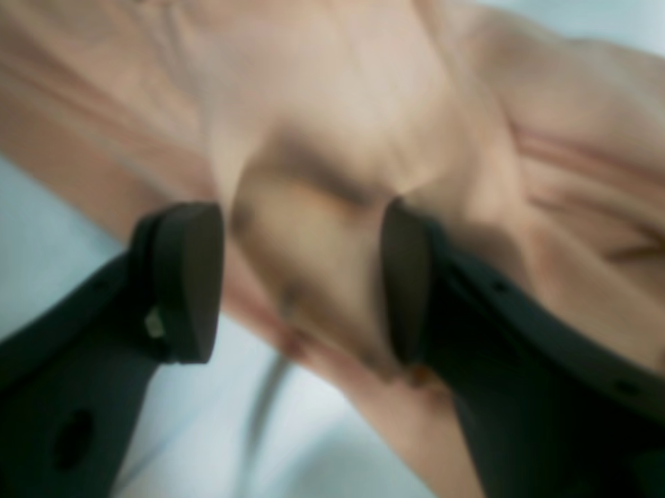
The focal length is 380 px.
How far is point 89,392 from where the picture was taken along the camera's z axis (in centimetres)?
6.5

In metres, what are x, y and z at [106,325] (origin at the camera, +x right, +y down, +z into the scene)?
(-0.043, 0.015, 0.069)

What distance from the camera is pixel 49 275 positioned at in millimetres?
220

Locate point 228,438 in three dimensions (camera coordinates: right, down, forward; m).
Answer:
(-0.054, 0.097, 0.190)

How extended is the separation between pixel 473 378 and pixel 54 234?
9.69 inches

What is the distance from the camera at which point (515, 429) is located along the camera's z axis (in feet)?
0.225

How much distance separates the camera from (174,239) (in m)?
0.081

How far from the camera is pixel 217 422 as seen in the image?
0.191 metres

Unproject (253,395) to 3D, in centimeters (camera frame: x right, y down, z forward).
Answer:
(-3.9, 7.2, 18.3)

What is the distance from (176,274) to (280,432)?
13.1 centimetres

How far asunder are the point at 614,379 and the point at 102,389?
0.085 m

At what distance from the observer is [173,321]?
0.274 ft

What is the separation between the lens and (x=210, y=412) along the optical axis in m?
0.191

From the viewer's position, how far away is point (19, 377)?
2.02 inches

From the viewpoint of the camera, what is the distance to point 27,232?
0.227 metres
